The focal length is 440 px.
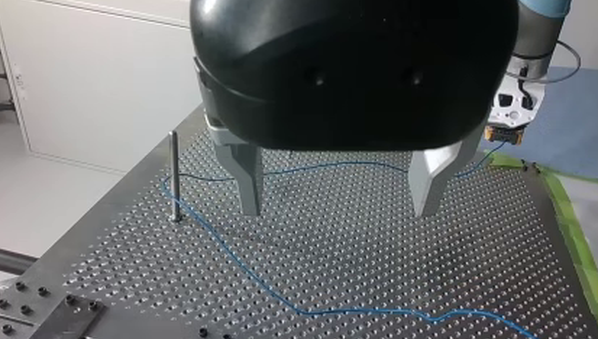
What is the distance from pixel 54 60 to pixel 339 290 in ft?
5.142

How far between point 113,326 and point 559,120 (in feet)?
3.743

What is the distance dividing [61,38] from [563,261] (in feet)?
5.633

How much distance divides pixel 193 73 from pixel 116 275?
44.37 inches

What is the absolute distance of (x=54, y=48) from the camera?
1.671 metres

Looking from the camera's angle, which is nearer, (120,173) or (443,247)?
(443,247)

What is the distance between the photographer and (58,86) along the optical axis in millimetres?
1751

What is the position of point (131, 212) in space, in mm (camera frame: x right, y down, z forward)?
(-269, 69, 710)

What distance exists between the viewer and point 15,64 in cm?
174.3

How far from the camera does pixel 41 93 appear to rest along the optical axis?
1787mm

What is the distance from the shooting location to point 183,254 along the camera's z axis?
646mm

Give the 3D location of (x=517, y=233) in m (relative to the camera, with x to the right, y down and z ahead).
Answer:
(0.397, 0.117, 0.792)

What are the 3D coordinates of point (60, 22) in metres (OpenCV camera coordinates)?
(-0.855, -0.526, 1.611)

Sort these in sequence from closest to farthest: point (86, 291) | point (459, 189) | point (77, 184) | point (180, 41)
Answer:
point (86, 291), point (459, 189), point (180, 41), point (77, 184)

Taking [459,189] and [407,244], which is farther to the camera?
[459,189]

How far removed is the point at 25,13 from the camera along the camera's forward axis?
5.325ft

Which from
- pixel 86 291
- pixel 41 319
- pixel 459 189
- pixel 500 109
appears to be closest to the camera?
pixel 41 319

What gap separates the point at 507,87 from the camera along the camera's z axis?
0.690 metres

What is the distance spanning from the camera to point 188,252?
64.9 centimetres

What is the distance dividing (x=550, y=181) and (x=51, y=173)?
1838 millimetres

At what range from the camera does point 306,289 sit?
0.616 meters

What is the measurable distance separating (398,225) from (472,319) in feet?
0.688
